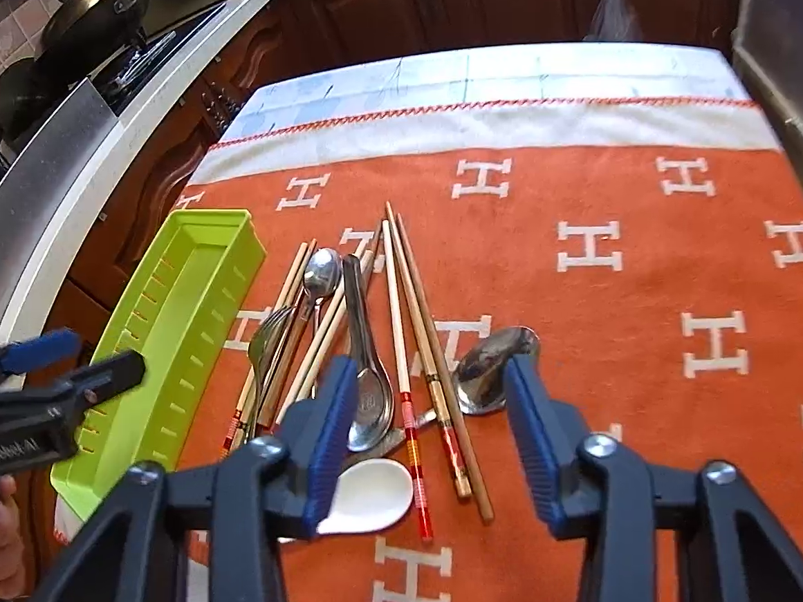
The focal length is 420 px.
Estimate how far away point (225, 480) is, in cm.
6.5
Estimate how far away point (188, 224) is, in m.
0.371
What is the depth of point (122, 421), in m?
0.286
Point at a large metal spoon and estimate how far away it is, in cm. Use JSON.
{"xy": [477, 376], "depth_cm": 23.7}
